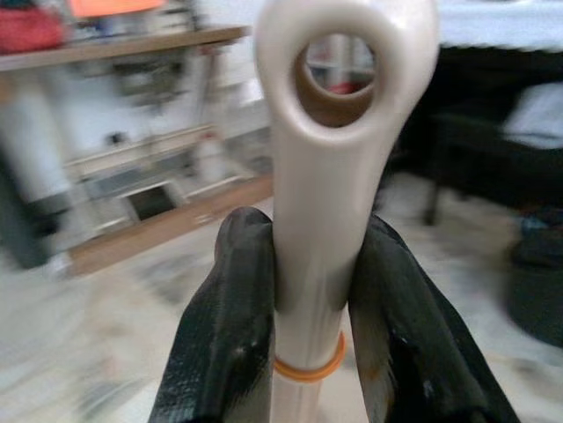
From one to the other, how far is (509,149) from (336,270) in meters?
1.083

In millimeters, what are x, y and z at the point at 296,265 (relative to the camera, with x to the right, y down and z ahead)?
(2, 13, 80)

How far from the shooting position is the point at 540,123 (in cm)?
91.1

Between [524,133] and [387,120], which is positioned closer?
[387,120]

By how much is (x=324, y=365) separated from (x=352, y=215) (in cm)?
6.2

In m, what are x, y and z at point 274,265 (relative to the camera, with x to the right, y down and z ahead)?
(-0.002, 0.013, 0.080)

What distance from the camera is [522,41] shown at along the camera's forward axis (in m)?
0.937

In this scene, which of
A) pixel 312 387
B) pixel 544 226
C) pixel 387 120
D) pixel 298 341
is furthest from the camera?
pixel 544 226

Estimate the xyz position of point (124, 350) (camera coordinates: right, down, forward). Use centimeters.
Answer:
(-43.5, 38.6, 96.1)

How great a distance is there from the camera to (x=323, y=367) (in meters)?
0.113

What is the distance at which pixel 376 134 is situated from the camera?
62mm

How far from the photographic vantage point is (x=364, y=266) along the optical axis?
0.078 metres

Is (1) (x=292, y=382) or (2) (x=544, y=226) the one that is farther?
(2) (x=544, y=226)

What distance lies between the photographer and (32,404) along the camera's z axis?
85.9 centimetres

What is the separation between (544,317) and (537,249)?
169 millimetres

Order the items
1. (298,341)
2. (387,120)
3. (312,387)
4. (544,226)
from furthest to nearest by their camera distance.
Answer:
(544,226), (312,387), (298,341), (387,120)

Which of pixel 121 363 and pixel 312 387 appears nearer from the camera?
pixel 312 387

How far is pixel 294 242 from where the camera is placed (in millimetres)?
77

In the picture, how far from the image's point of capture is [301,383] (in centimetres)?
10.7

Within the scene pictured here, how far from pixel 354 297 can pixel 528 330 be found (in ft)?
3.499

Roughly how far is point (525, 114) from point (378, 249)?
108.9cm

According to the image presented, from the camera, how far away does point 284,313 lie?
0.089 m

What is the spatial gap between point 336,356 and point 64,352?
3.629 ft
